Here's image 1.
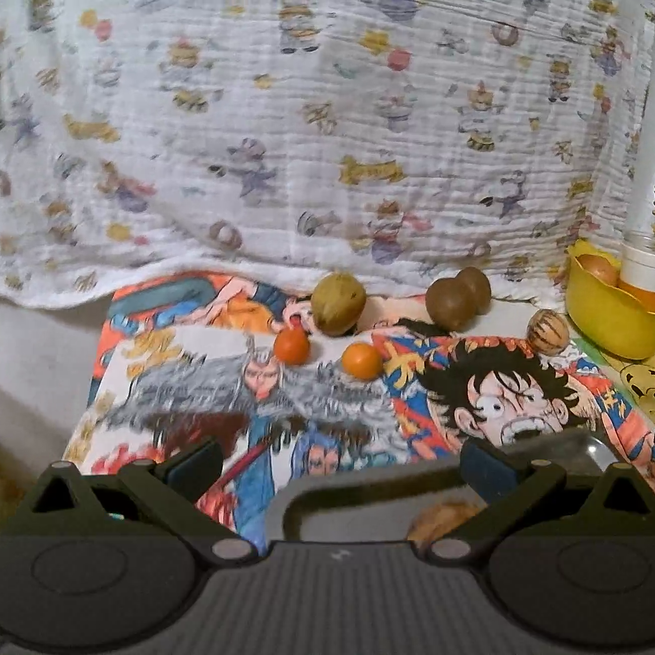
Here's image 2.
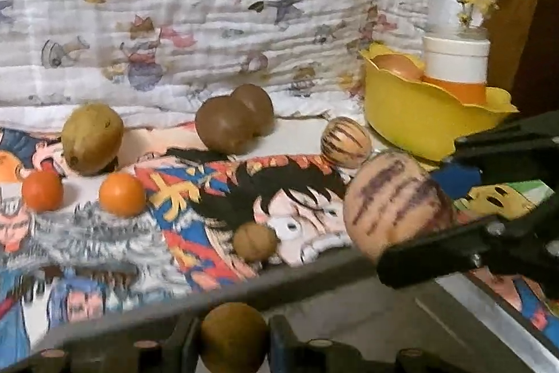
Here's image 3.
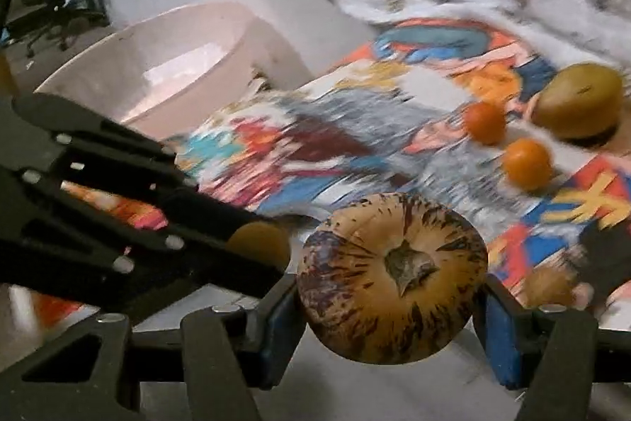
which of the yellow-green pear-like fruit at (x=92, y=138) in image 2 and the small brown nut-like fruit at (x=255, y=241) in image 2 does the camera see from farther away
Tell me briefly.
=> The yellow-green pear-like fruit, I'd say.
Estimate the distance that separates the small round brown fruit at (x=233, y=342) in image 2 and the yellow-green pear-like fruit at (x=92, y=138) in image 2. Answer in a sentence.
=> The distance is about 249 millimeters.
